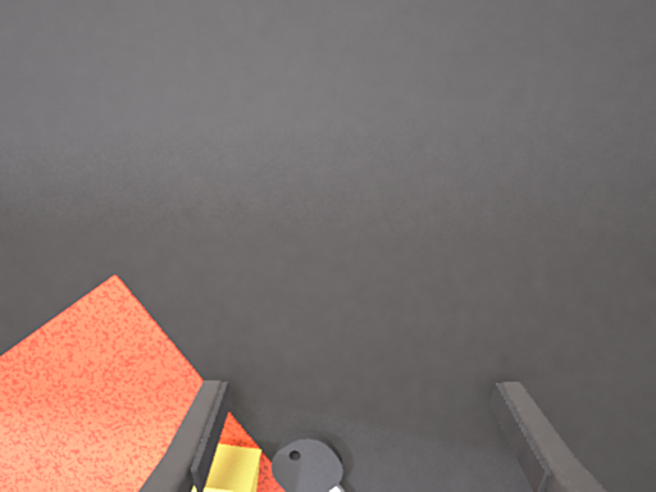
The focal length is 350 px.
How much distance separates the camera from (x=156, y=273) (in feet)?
0.357

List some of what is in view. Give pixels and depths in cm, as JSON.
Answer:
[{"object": "key", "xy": [308, 464], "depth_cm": 11.8}]

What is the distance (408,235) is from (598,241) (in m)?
0.057

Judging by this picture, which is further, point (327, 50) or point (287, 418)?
point (287, 418)

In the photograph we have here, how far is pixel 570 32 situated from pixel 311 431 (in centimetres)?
14.3

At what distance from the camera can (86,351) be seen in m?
0.115

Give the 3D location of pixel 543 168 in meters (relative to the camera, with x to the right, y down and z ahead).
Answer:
(0.062, -0.022, 0.100)

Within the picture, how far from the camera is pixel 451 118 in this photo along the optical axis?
0.098 meters

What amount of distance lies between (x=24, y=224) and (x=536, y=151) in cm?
15.4

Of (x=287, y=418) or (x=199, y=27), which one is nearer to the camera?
(x=199, y=27)

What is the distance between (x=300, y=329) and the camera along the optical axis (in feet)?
0.368

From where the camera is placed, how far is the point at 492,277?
0.352ft

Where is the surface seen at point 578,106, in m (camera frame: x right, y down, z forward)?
(0.070, -0.039, 0.096)

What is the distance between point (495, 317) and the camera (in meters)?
0.110

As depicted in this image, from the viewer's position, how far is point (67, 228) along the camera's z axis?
0.106m

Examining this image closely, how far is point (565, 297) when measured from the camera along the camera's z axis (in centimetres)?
10.8
